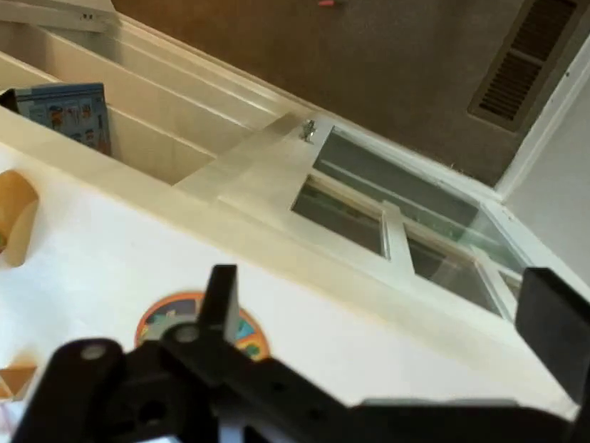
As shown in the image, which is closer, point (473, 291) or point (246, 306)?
point (246, 306)

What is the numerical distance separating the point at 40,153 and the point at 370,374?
0.856 ft

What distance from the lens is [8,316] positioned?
1.209ft

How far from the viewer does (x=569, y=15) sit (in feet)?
3.95

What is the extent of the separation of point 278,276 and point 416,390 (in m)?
0.12

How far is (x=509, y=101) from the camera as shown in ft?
4.18

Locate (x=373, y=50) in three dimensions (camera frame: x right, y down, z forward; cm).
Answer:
(18.7, -41.3, 127.8)

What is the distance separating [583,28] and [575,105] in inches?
7.27

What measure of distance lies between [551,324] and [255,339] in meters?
0.23

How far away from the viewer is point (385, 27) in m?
1.26

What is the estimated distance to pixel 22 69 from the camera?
70.5 centimetres

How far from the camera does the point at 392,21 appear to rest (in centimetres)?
125.4

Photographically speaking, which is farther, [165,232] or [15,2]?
[15,2]

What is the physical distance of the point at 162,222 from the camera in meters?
0.33

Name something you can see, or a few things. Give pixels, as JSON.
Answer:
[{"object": "wheel", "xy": [167, 313]}]

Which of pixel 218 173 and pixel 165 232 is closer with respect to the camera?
pixel 165 232

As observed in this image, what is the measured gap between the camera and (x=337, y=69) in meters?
1.30

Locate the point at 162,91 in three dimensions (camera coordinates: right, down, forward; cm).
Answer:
(-24.8, -24.2, 97.0)
